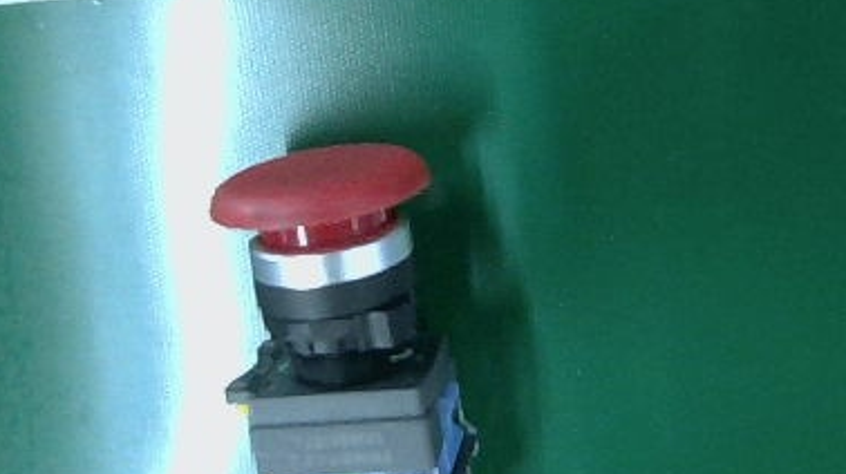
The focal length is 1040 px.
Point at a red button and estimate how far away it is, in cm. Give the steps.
Location: (312, 200)
Endpoints: (213, 216), (428, 183)
Size in the image = sqrt((428 - 213)^2 + (216 - 183)^2) = 218 px
Actual size ≈ 3.8 cm
Depth = focal length * actual size / size in the image = 1040 * 3.8 / 218 = 18.1 cm
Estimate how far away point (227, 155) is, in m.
0.209
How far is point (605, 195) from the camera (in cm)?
20.0
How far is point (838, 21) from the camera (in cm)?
18.9
